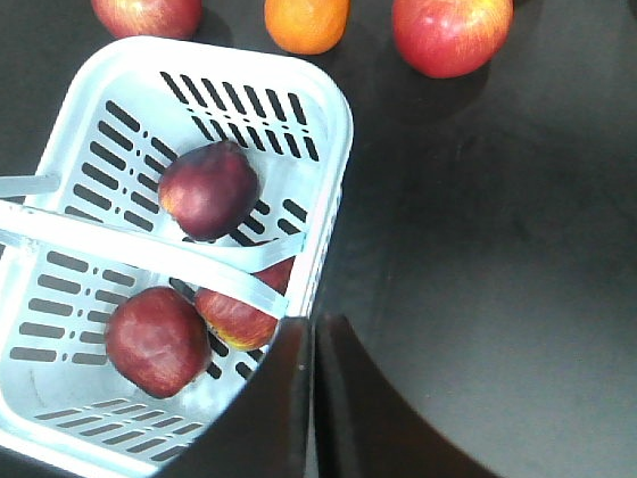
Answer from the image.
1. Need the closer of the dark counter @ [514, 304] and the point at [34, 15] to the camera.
The dark counter @ [514, 304]
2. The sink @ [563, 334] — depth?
I don't see any sink in this image.
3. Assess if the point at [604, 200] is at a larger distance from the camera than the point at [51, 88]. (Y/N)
N
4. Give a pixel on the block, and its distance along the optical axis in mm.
This photo doesn't show any block.
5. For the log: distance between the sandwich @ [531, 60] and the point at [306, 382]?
There isn't a sandwich in this view.
